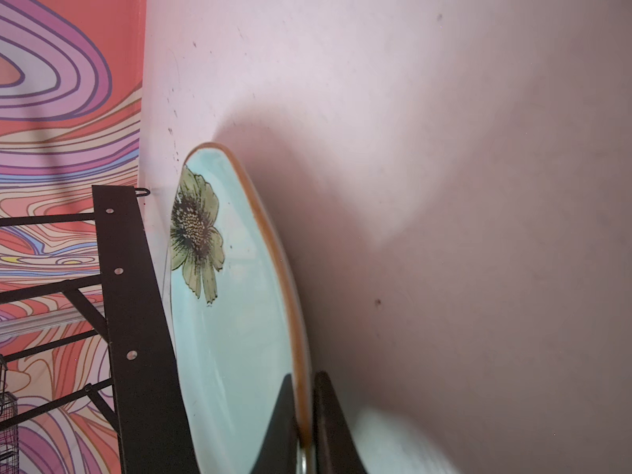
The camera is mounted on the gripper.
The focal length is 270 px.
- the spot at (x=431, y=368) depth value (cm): 7.6
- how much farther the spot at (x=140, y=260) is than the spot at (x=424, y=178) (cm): 23.0
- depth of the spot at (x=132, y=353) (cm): 23.7
